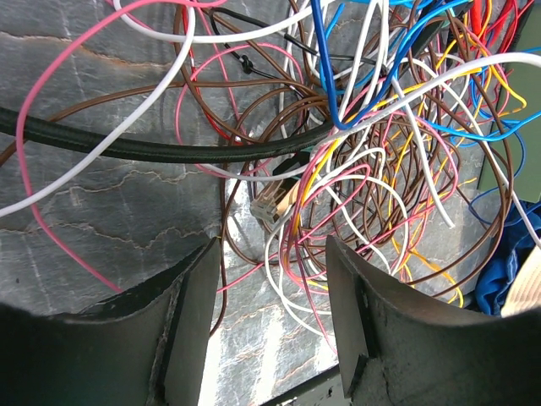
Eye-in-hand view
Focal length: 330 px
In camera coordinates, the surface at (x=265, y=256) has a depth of 6.6 in.
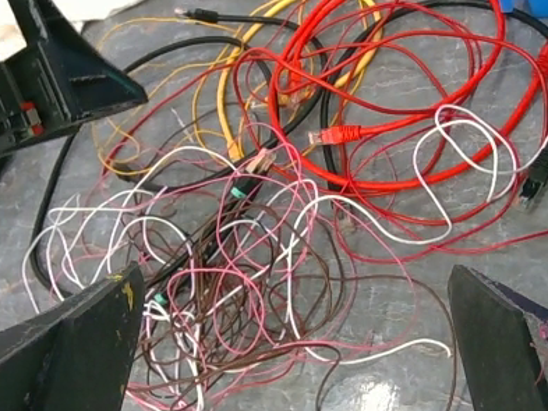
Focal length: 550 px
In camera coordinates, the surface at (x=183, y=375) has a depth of 16.1 in.
